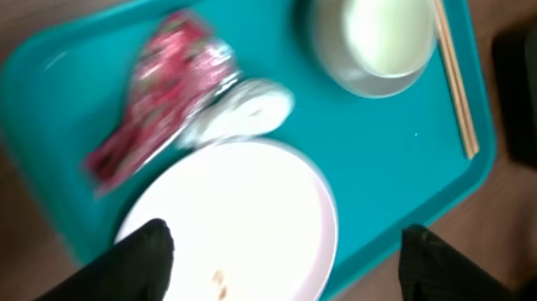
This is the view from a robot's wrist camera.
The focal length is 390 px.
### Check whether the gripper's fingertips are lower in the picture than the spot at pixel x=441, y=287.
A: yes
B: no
B

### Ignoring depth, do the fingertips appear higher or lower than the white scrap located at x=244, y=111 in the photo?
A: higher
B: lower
B

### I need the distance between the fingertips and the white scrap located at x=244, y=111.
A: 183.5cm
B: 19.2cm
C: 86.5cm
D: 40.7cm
B

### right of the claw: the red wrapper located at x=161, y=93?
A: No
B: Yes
A

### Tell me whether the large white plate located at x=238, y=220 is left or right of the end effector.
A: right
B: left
B

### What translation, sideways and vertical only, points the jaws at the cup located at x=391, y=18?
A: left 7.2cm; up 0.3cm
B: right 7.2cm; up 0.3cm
B

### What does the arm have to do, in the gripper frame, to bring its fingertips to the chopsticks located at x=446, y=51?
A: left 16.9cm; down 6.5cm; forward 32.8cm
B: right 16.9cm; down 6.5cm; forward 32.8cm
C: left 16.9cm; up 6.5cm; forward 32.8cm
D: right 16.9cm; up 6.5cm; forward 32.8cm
B

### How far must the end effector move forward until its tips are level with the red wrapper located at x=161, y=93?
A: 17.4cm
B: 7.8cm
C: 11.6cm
A

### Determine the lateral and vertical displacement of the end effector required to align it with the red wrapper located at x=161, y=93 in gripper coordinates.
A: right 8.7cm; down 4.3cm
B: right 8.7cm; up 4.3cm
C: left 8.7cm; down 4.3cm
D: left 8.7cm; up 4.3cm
C

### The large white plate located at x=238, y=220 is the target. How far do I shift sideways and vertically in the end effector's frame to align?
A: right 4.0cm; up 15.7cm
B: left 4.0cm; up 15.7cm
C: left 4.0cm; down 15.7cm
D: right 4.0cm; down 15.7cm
C

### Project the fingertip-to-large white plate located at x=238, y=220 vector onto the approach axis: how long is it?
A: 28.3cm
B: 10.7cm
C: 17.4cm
C

